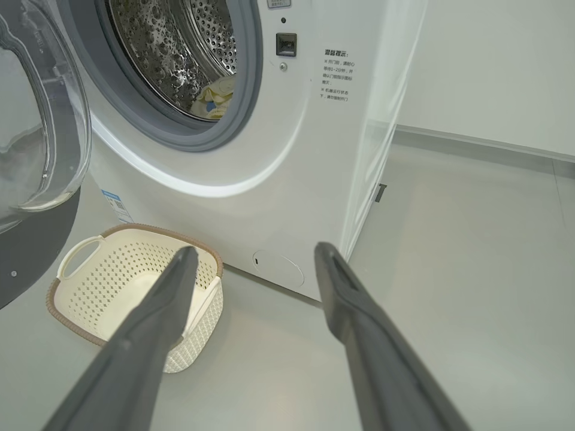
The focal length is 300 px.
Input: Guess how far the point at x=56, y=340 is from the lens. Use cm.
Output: 55.1 centimetres
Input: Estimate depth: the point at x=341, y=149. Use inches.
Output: 13.1 inches
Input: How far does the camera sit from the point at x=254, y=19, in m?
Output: 0.290 metres
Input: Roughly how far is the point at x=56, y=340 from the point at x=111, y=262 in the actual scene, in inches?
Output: 7.6 inches
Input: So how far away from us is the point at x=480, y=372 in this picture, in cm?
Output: 52.1 centimetres
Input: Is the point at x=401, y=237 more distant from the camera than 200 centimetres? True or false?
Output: False
